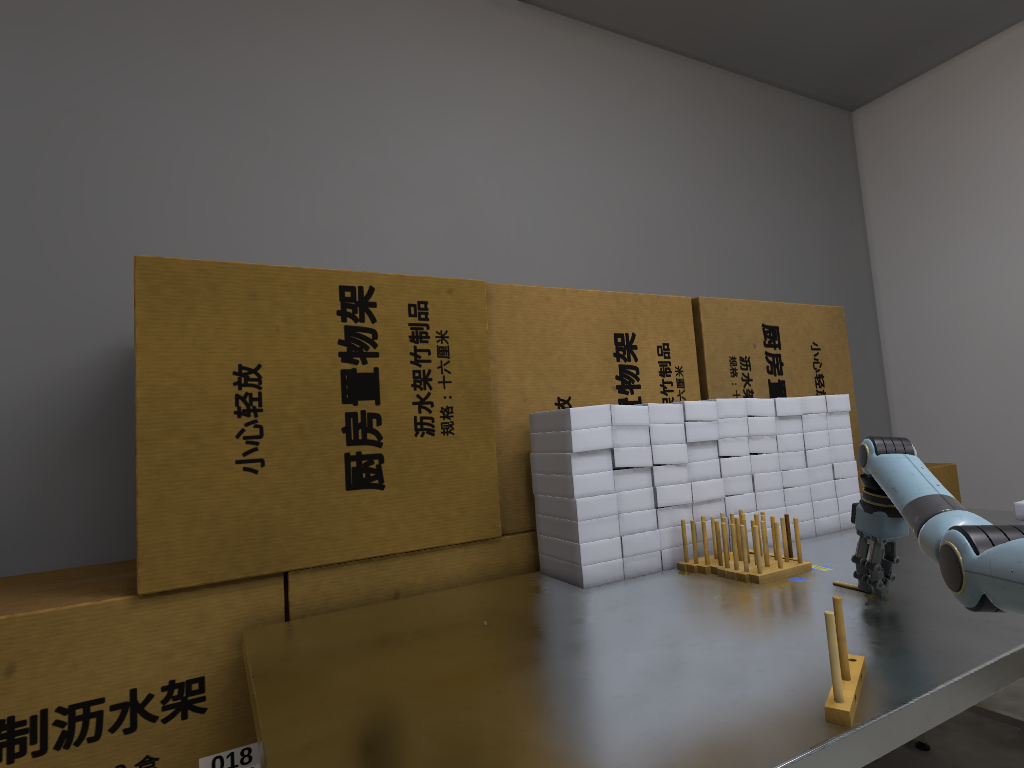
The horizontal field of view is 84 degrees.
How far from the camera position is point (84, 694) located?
0.940 m

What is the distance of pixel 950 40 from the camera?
256.5cm

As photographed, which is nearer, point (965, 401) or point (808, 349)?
point (808, 349)

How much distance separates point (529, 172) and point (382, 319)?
1.123m

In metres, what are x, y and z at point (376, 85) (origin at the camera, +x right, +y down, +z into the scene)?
(-0.438, -0.965, 1.851)

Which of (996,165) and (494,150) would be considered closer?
(494,150)

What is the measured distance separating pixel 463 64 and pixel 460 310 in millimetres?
1181

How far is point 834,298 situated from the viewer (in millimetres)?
2864

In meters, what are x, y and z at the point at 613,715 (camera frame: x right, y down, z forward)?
(0.112, 0.367, 0.634)

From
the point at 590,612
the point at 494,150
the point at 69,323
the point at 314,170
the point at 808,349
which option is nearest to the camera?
the point at 590,612

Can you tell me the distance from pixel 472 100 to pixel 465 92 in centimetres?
3.5

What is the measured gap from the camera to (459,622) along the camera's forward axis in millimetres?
992

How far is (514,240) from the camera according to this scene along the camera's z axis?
2.029m

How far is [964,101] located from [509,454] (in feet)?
9.467

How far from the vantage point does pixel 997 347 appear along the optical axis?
256.4 cm

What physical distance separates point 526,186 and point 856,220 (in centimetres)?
201.5

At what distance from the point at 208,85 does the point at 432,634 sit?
1598 millimetres

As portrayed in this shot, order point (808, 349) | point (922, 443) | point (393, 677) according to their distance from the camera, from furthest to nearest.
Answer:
point (922, 443) > point (808, 349) > point (393, 677)

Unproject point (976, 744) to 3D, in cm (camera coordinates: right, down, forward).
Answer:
(147.5, 114.5, 181.8)

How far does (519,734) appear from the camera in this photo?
608 millimetres

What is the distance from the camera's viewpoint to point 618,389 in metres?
1.524

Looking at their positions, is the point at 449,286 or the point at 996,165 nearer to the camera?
the point at 449,286

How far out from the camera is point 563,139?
7.154 feet
